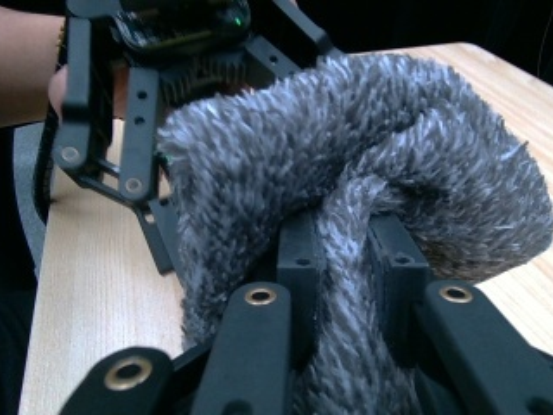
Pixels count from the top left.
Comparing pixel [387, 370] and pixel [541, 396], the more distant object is pixel [387, 370].
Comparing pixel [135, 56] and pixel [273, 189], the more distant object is pixel [135, 56].
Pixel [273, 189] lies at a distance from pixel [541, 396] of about 5.6 cm.
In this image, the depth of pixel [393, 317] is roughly 7.4 cm.
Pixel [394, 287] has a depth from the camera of 7.2 cm.
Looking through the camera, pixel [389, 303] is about 7.3 cm away.
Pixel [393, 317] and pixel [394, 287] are 0.6 cm apart.
